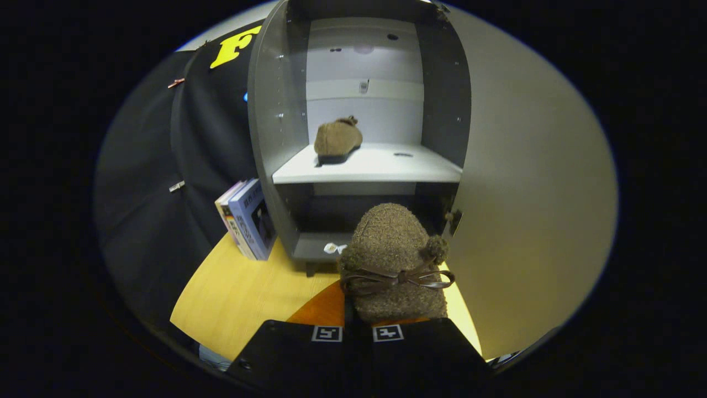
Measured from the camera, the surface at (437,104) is 0.338 meters away.
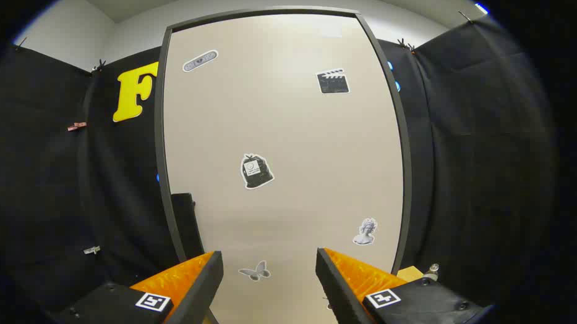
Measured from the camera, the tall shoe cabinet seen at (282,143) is 0.276 meters away.
